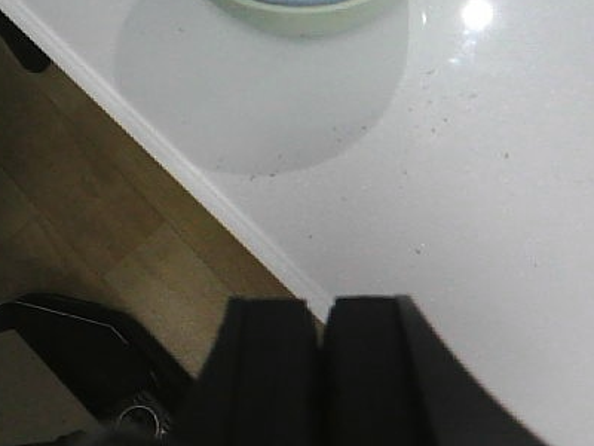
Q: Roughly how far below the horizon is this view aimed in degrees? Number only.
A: 75
